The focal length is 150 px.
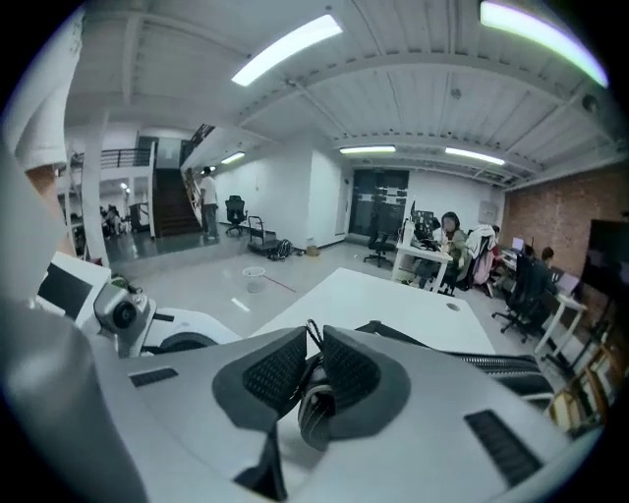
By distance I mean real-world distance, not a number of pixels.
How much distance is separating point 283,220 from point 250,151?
2.63m

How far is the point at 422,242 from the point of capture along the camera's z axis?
1405mm

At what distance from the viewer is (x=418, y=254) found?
4.416 feet

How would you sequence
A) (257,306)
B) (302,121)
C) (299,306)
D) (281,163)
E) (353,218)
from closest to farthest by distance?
(299,306) → (257,306) → (302,121) → (281,163) → (353,218)

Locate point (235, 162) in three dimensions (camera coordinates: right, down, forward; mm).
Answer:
(-2694, -3231, 4317)

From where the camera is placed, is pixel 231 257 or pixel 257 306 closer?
pixel 257 306

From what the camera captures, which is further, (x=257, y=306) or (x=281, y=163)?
(x=281, y=163)

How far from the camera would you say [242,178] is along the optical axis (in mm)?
4251

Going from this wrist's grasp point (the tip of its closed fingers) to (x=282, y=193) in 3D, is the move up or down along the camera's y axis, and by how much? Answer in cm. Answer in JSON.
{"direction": "up", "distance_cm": 159.7}

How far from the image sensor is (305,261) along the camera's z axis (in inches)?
116.50

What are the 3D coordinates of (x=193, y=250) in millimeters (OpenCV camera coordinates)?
(-2741, -129, 2858)

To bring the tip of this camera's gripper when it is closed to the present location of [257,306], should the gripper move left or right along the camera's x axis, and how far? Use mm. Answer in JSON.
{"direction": "left", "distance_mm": 627}

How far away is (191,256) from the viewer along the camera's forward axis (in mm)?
2542

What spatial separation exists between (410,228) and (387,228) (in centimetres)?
334.0

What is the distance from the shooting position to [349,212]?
4.91m

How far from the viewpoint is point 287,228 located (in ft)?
11.75

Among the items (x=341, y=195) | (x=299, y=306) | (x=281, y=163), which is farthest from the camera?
(x=341, y=195)

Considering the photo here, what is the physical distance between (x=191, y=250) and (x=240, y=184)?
272.2 cm

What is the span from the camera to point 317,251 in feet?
11.04

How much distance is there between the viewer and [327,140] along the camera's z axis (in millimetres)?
3114

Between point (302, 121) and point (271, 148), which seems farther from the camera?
point (271, 148)

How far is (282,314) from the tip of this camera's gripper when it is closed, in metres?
0.30

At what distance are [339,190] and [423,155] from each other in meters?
2.38

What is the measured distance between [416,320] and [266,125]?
3.86m

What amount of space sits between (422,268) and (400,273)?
501mm

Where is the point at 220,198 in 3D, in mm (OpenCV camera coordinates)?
(-3757, -2308, 5262)

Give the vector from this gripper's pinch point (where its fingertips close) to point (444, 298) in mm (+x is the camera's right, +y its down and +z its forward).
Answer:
(559, 126, 385)
